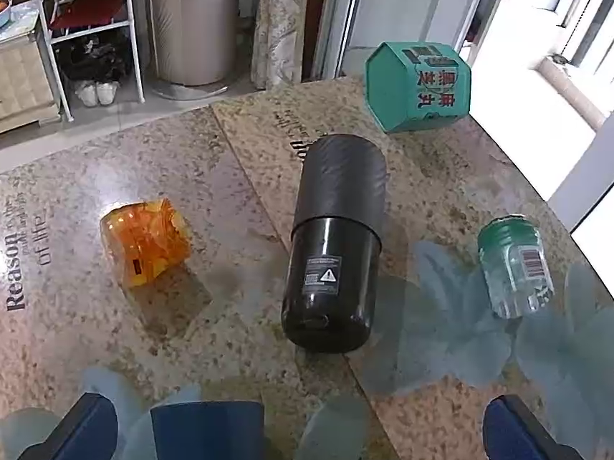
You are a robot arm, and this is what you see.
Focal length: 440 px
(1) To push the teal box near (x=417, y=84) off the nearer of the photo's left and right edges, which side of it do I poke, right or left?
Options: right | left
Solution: left
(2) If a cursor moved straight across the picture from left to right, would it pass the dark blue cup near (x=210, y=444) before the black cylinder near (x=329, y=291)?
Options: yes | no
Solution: yes
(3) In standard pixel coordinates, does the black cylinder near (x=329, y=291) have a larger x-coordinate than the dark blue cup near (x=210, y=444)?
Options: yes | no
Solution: yes
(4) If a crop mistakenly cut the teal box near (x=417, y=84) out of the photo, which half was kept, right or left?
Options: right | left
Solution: left
